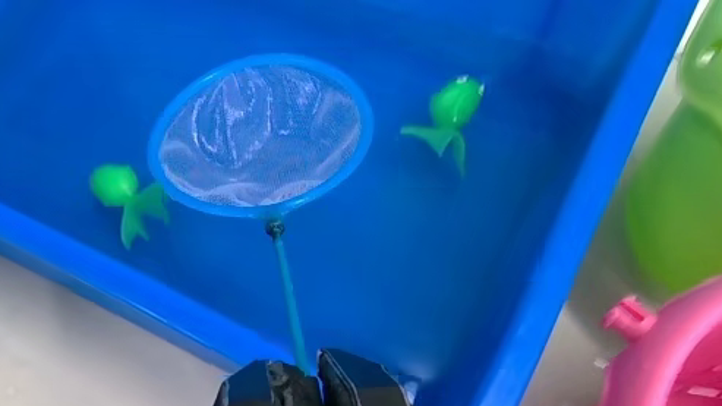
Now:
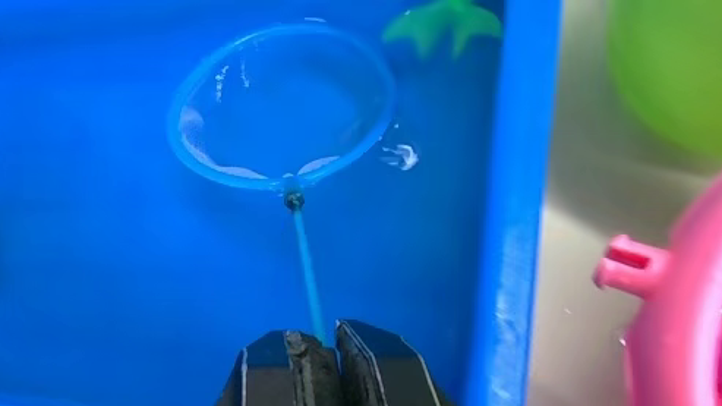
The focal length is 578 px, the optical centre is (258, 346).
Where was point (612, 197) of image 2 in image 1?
[592, 300]
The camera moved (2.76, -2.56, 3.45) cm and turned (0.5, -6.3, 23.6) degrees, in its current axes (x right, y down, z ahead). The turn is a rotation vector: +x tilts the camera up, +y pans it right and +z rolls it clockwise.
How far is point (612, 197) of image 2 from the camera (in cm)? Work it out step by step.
Same point in image 1: (592, 300)
Lens distortion: small
Without the rotation = (592, 300) rotated by (-0.5, 6.3, -23.6) degrees = (630, 150)
Parallax in y = 150 - 197 = -47 px
Pixels from centre = 150 - 346 = -196 px
Depth = (focal length * move down - pixels from centre * move ahead) / parallax = (578 * (-2.56) - (-196) * 3.45) / (-47) = (-1479.68 - (-676.2)) / (-47) = -803.48 / (-47) = 17.1 cm
